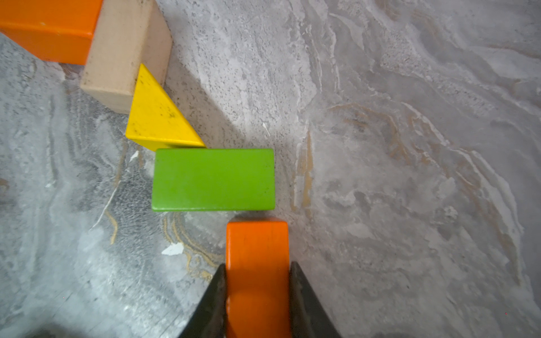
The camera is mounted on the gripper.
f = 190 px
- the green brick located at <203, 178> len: 6 centimetres.
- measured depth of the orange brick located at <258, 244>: 8 centimetres.
